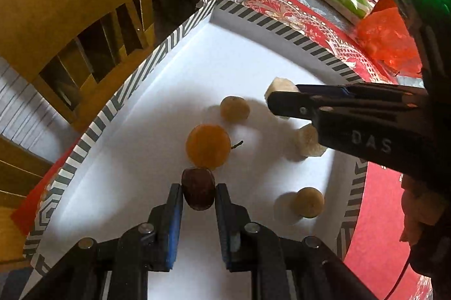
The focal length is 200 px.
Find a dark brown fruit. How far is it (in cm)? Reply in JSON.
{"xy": [197, 180], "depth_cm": 11.8}
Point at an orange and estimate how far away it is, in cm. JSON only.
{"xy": [208, 144], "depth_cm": 14.0}
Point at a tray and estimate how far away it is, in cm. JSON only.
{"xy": [122, 169], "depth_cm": 15.4}
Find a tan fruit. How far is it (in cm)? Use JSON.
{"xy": [309, 201], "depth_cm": 13.8}
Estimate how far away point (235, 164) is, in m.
0.165
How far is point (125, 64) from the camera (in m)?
0.652
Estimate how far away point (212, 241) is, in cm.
14.1
